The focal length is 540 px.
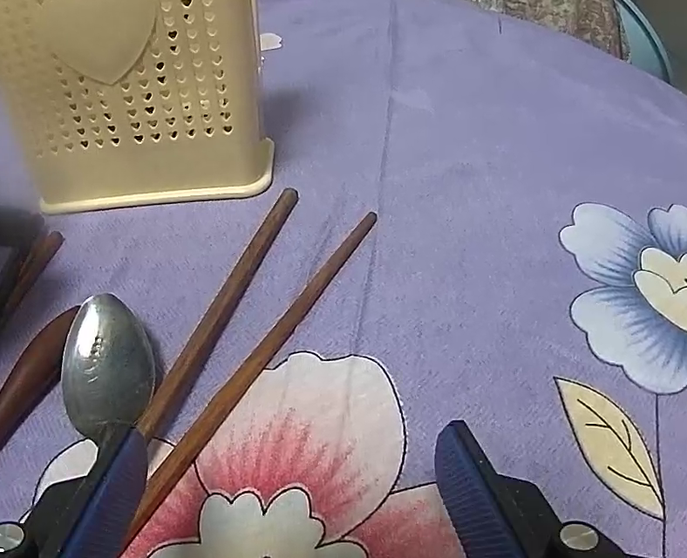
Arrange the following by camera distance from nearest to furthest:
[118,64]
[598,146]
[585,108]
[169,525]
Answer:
[169,525] < [118,64] < [598,146] < [585,108]

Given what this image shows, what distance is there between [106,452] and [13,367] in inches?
4.80

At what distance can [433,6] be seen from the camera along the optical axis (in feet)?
1.72

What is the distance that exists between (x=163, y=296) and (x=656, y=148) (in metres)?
0.31

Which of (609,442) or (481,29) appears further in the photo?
(481,29)

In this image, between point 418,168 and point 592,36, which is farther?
point 592,36

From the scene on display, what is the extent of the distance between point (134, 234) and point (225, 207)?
0.154ft

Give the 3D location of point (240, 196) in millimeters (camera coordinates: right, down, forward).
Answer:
(-52, -42, 265)

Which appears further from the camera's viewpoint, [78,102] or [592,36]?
[592,36]

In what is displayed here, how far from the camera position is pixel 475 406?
6.73 inches

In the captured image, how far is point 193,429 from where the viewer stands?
15.9 centimetres

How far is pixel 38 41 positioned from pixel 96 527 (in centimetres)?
21.6

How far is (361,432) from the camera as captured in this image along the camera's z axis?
165 millimetres

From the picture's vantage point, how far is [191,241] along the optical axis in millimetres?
240

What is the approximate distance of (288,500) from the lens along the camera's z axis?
0.15m

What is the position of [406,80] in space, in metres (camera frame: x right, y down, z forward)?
(0.049, -0.147, 0.378)

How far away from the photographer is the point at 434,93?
0.36 metres

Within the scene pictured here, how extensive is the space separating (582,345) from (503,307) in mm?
36

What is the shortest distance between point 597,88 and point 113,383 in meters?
0.40

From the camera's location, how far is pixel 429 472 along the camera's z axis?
0.15m

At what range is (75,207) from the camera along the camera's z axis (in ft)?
0.86

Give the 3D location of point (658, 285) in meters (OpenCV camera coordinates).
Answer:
(0.143, 0.002, 0.213)

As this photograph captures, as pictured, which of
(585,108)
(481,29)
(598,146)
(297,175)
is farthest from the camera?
(481,29)
